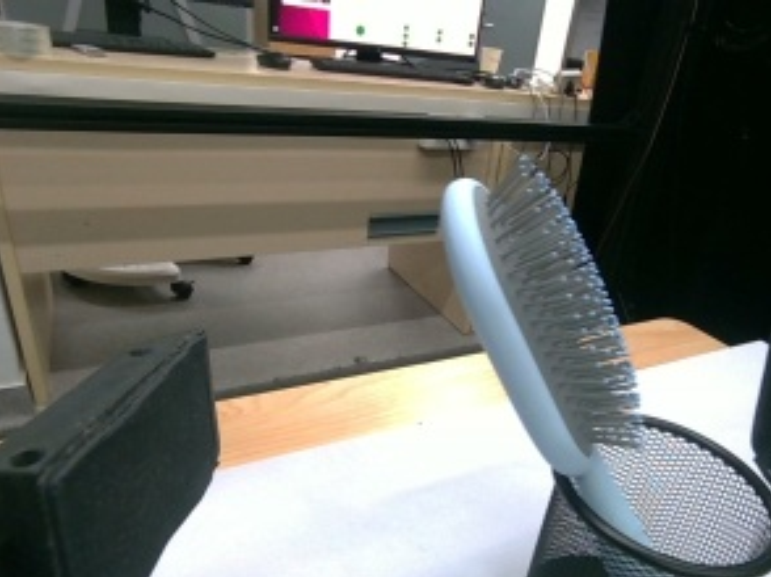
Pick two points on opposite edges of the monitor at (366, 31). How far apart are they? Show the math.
Actual size ≈ 60.8 cm
Endpoints: (271, 31), (478, 31)
Size in the image = 478 - 271 = 207 px
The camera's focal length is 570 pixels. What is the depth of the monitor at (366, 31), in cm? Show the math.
Distance from the camera = focal length * actual size / size in the image = 570 * 60.8 / 207 = 167.4 cm
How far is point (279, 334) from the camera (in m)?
1.687
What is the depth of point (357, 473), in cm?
34.7
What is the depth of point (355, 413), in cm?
43.0
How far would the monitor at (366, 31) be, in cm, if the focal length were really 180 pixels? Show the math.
Distance from the camera = focal length * actual size / size in the image = 180 * 60.8 / 207 = 52.9 cm
